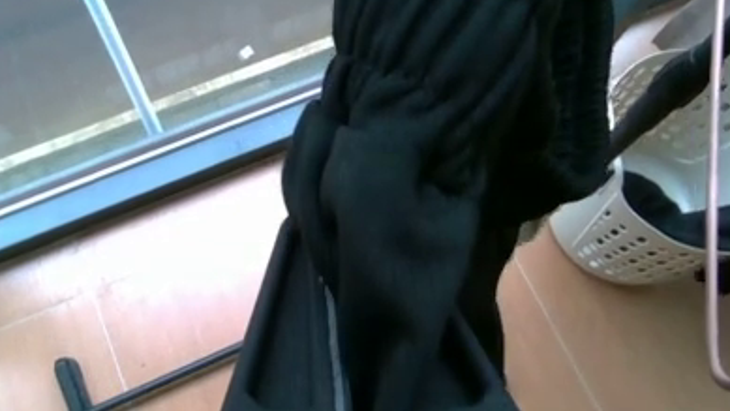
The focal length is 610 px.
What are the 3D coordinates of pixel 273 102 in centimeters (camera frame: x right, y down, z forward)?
(-20.1, -21.8, 131.2)

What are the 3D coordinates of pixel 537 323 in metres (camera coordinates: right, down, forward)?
(0.356, 0.250, 1.311)

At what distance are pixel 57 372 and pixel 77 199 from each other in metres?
0.358

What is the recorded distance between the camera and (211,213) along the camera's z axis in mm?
1342

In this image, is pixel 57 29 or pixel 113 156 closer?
pixel 57 29

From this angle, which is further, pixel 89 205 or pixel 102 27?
pixel 89 205

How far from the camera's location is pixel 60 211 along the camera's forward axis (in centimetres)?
121.7

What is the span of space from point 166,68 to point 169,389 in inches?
24.56

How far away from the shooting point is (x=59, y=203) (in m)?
1.223

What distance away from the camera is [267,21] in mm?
1069

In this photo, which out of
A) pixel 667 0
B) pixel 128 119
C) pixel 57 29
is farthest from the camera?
pixel 667 0

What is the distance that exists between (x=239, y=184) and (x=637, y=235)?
0.806m

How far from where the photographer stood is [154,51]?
101.6 centimetres

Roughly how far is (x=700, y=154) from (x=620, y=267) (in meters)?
0.316

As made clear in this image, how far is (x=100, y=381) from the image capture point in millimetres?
1156

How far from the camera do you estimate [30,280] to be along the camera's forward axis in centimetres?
122.6

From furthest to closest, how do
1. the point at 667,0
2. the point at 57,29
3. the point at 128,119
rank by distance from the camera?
the point at 667,0
the point at 128,119
the point at 57,29

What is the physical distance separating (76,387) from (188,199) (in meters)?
0.465

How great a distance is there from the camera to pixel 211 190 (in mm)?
1363

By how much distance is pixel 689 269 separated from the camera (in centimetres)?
112.6

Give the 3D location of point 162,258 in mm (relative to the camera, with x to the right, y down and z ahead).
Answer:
(-442, 114, 1284)

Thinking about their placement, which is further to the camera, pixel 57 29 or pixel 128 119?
pixel 128 119

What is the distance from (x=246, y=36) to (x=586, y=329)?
90.0 centimetres
